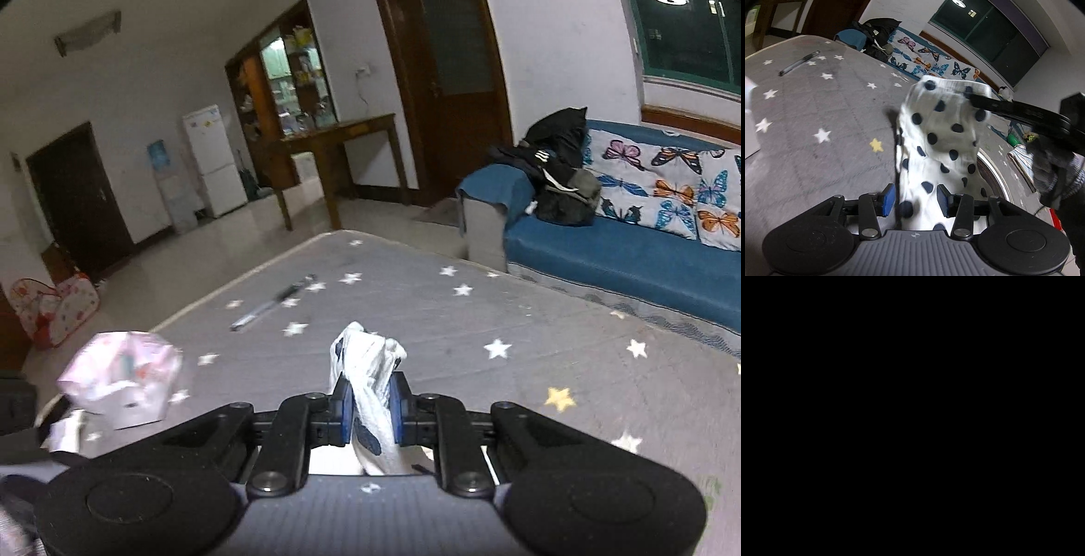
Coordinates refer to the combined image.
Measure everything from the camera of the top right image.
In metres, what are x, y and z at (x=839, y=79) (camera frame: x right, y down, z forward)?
(-0.150, -0.135, 0.260)

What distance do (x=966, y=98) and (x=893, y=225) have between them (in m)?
0.189

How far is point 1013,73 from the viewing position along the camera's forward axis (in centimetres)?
236.0

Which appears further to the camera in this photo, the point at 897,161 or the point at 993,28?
the point at 993,28

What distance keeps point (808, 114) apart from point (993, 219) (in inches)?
9.00

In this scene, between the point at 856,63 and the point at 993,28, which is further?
the point at 993,28

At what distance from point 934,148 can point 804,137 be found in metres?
0.189

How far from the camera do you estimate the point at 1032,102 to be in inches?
80.87

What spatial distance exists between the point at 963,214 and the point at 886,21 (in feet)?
6.173

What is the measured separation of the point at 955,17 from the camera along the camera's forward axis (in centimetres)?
178.6

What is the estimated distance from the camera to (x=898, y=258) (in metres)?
0.048

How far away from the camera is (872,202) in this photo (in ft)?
0.288

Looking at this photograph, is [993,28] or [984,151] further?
[993,28]

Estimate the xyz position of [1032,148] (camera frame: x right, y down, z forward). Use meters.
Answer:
(0.167, -0.001, 0.183)

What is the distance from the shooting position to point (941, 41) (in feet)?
6.379

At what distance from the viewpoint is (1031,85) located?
2.120 meters

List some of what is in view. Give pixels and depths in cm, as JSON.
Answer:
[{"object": "star-patterned grey mat", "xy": [815, 106], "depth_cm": 18.9}, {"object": "white polka-dot garment", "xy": [942, 136], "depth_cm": 24.3}]

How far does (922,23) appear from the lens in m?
1.442
